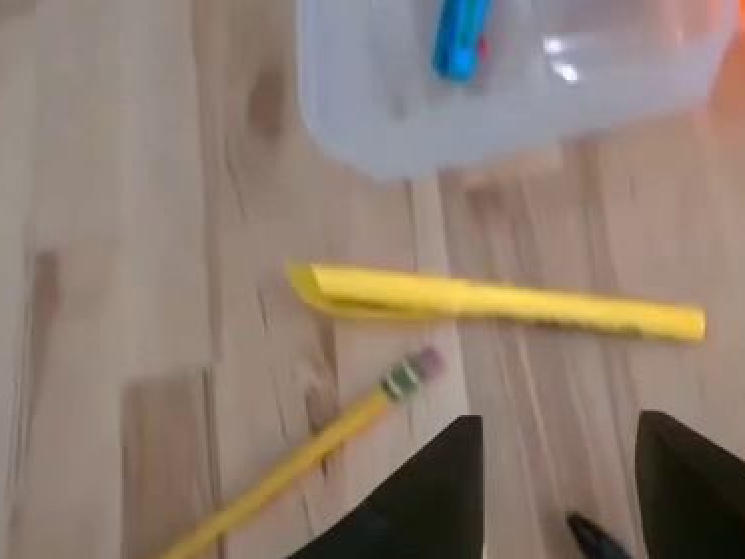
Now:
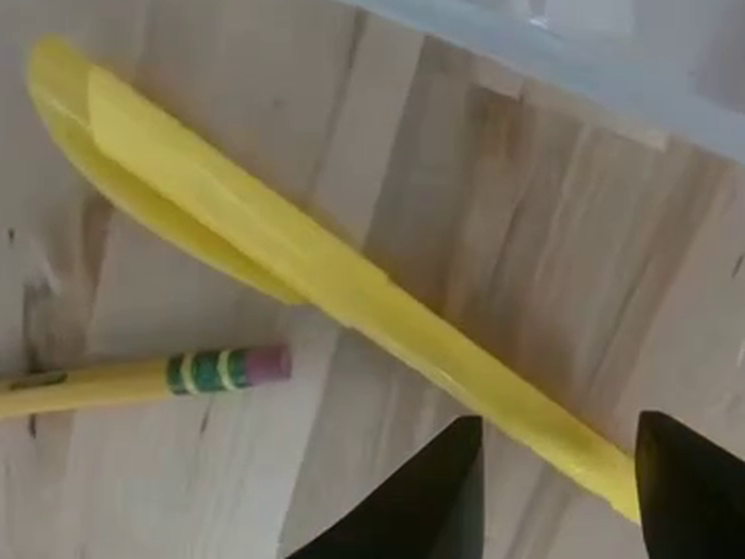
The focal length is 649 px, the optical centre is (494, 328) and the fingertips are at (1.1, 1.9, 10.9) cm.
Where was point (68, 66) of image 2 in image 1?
[303, 267]
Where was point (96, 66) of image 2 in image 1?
[312, 262]
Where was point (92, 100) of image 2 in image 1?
[317, 276]
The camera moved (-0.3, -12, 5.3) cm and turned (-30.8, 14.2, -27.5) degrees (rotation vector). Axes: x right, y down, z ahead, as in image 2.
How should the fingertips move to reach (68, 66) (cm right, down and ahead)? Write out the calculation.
Same point in image 1: (303, 267)
Lens distortion: small
Corrected for the turn = (303, 267) rotated by (30.8, -14.2, 27.5) degrees = (204, -352)
Shift in y = -352 - 66 = -418 px
Pixels from centre = -352 - 328 = -680 px
Depth = (focal length × move down - pixels from centre × move ahead) / shift = (649 × (-12) - (-680) × 5.3) / (-418) = (-7788 - (-3604)) / (-418) = -4184 / (-418) = 10.0 cm
Right of the camera = (x - centre x) × depth / focal length = (68 - 494) × 10.0 / 649 = -6.6 cm
Down from the camera = (y - centre y) × depth / focal length = (66 - 328) × 10.0 / 649 = -4.0 cm
Offset = (right, down, depth) - fingertips = (-6.6, -4.0, 10.0) - (1.1, 1.9, 10.9) = (-7.7, -5.9, -0.9) cm
Is that point where the fingertips would close? no
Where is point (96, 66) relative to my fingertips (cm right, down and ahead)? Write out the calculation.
Same point in image 1: (312, 262)
Lens distortion: small
Corrected for the turn = (312, 262) rotated by (30.8, -14.2, 27.5) degrees = (220, -351)
Shift in y = -351 - 66 = -417 px
Pixels from centre = -351 - 328 = -679 px
Depth = (focal length × move down - pixels from centre × move ahead) / shift = (649 × (-12) - (-679) × 5.3) / (-417) = (-7788 - (-3598.7)) / (-417) = -4189.3 / (-417) = 10.0 cm
Right of the camera = (x - centre x) × depth / focal length = (96 - 494) × 10.0 / 649 = -6.1 cm
Down from the camera = (y - centre y) × depth / focal length = (66 - 328) × 10.0 / 649 = -4.0 cm
Offset = (right, down, depth) - fingertips = (-6.1, -4.0, 10.0) - (1.1, 1.9, 10.9) = (-7.2, -5.9, -0.9) cm
Is that point where the fingertips would close? no
